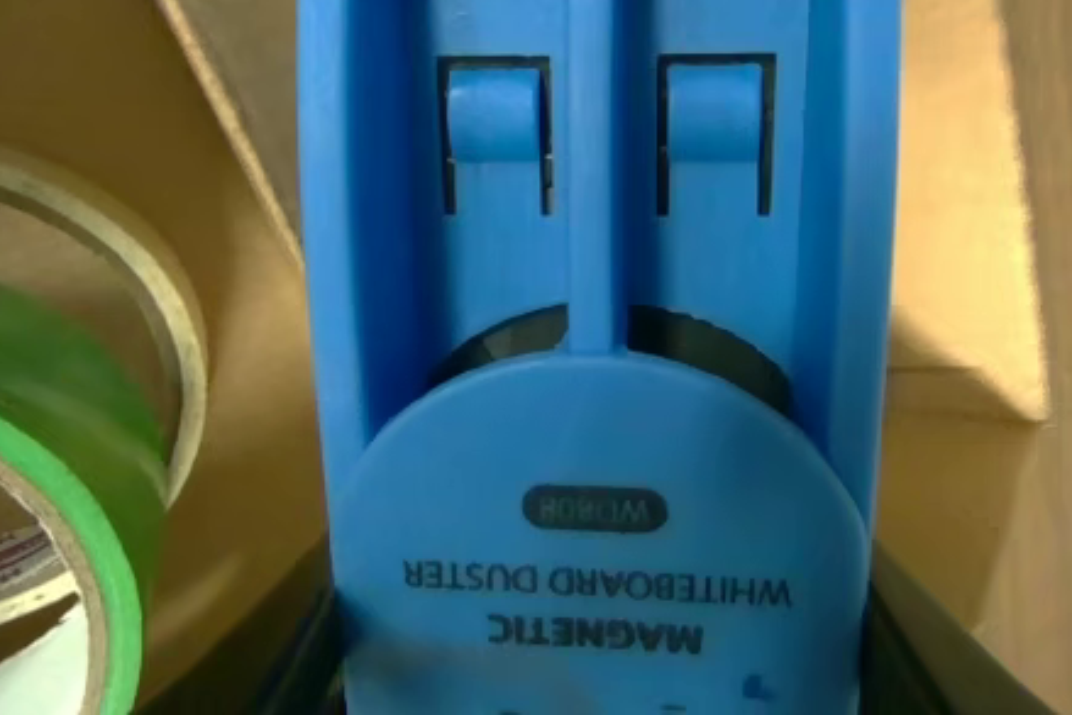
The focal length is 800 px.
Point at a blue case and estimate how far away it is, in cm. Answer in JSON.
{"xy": [599, 8], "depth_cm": 6.6}
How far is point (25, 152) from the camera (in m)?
0.156
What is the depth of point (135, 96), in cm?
16.2
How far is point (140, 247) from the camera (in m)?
0.165
